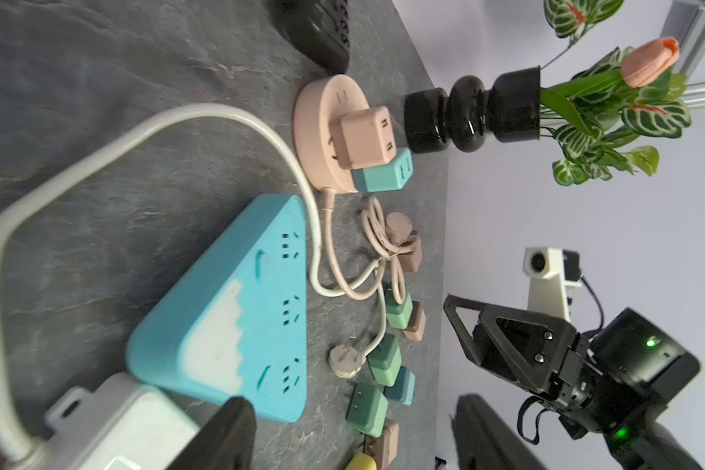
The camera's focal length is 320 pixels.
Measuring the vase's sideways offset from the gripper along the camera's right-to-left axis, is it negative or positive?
negative
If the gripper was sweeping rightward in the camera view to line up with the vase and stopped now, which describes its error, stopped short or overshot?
stopped short
